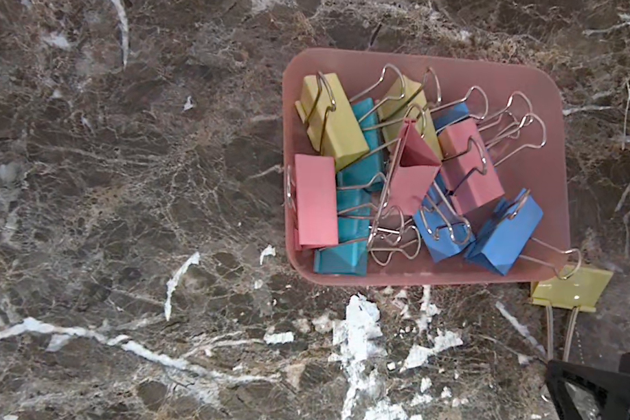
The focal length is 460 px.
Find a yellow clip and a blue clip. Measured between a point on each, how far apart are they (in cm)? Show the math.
Yellow clip: at (326, 113), depth ≈ 27.8 cm
Blue clip: at (505, 234), depth ≈ 29.8 cm
Gap in the image plane ≈ 13.1 cm
Depth gap = 29.8 - 27.8 = 2.0 cm
Distance = √(gap in the image plane² + depth gap²) = √(13.1² + 2.0²) = 13.3 cm
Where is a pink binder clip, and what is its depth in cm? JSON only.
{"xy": [413, 171], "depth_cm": 28.0}
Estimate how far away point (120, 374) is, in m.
0.27
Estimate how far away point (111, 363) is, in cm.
27.4
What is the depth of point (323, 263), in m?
0.29
